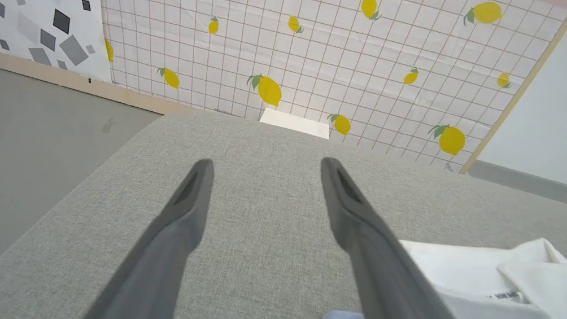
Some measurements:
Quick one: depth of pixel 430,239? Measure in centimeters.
26.8 cm

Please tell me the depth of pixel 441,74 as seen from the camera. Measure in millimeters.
750 mm

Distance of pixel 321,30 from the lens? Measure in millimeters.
724 mm

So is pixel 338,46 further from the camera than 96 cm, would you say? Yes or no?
no

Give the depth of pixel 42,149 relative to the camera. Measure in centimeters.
68.2 cm

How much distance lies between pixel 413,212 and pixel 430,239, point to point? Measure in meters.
0.035 m

